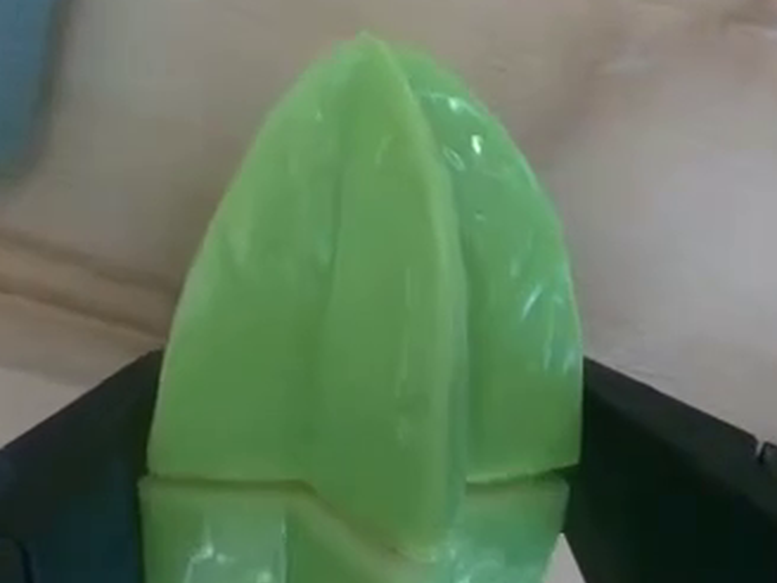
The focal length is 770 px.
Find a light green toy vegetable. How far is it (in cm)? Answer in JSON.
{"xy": [365, 441], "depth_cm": 7.7}
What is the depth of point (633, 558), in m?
0.081
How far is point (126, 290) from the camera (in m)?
0.108
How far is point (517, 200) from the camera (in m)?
0.079
